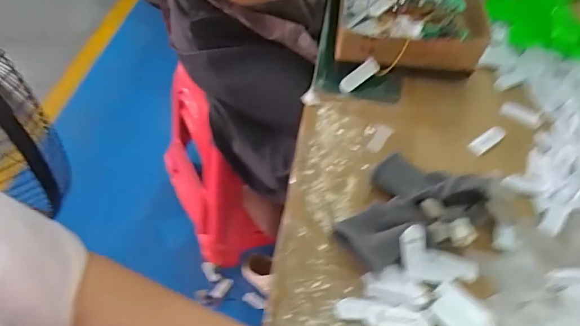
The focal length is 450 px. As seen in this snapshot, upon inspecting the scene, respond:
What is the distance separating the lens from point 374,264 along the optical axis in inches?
17.86

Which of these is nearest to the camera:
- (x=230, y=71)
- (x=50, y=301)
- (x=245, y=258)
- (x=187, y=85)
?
(x=50, y=301)

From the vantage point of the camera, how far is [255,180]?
0.936 meters

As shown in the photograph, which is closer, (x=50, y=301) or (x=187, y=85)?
(x=50, y=301)

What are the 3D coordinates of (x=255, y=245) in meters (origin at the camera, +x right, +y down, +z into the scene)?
(-0.089, 0.212, 1.160)

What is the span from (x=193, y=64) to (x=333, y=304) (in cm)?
57.5

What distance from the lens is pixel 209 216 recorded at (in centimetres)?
113.9

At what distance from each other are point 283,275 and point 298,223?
0.061 m

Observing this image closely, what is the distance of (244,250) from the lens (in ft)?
3.849

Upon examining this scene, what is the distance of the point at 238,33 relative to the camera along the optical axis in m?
0.810

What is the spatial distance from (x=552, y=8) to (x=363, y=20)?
0.392m

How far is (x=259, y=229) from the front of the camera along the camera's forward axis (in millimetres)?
1134

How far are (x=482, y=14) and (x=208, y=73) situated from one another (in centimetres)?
48.3

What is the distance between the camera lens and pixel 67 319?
0.333 metres

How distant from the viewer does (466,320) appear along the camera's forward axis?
43.6cm

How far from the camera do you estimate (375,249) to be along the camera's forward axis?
45.5 centimetres

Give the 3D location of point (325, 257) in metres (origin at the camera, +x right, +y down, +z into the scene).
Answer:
(0.037, 0.100, 0.480)

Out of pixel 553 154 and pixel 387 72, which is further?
pixel 387 72

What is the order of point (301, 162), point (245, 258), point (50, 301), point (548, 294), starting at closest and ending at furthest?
point (50, 301)
point (548, 294)
point (301, 162)
point (245, 258)

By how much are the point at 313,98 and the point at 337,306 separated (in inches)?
12.09

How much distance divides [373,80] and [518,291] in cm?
36.7

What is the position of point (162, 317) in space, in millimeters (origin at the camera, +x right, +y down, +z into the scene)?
(-98, 119, 345)
